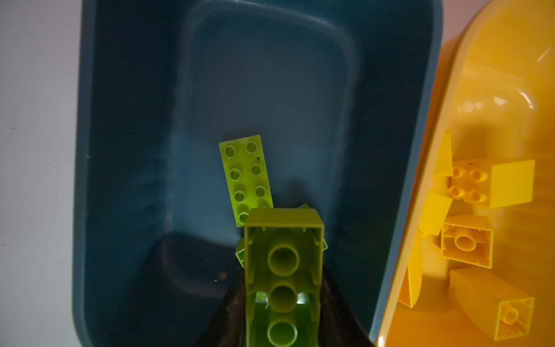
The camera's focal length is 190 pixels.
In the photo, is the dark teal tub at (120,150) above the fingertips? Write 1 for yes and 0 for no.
1.

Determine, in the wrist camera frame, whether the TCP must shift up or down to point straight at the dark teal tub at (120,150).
Up.

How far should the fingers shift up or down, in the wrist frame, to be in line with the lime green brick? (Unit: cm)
Up: 1.9 cm.

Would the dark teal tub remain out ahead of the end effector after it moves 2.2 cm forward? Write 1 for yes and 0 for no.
1

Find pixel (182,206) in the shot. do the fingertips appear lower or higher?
Lower.

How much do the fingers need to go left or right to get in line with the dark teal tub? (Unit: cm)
Left: 8.4 cm.

